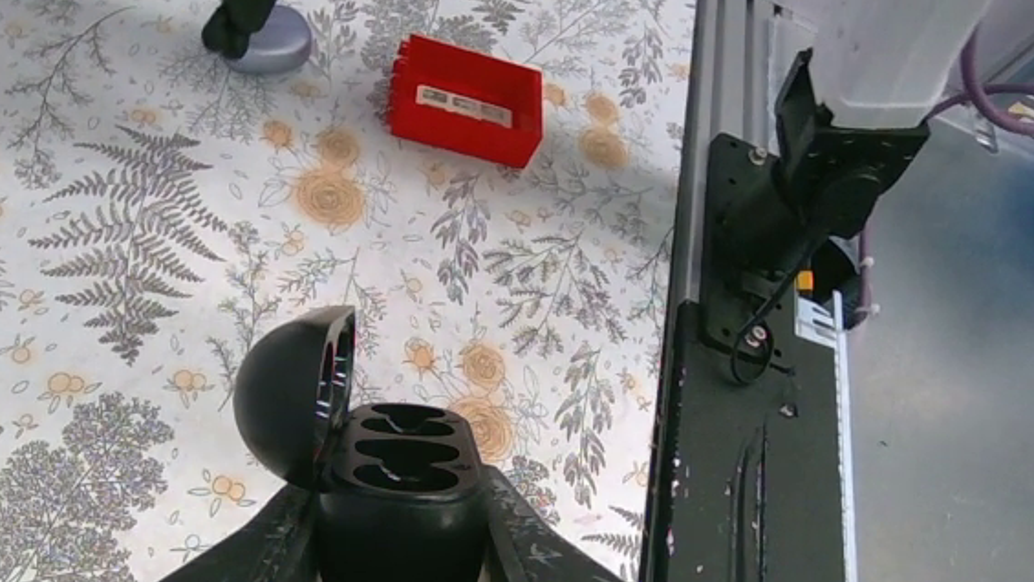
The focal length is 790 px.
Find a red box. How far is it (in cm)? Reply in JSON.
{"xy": [463, 108], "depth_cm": 55.2}
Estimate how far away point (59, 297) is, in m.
0.411
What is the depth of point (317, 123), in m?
0.512
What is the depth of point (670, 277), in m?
0.565
